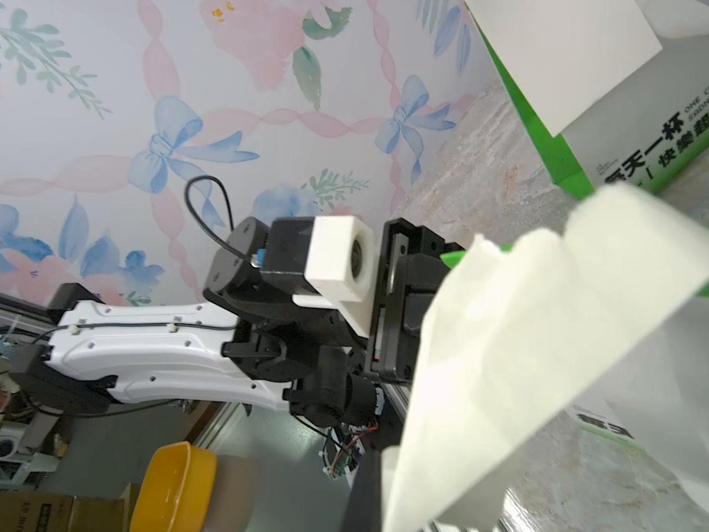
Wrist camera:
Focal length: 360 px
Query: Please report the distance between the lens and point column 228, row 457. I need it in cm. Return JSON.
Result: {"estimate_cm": 75.9}
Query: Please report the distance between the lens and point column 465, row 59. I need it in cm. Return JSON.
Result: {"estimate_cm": 68.1}
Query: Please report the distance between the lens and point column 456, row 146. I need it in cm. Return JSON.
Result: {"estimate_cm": 65.5}
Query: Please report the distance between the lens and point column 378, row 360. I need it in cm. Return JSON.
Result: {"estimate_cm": 21.3}
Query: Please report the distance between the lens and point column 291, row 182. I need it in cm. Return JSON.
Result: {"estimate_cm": 66.3}
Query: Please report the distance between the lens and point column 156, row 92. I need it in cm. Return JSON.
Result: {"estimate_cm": 54.0}
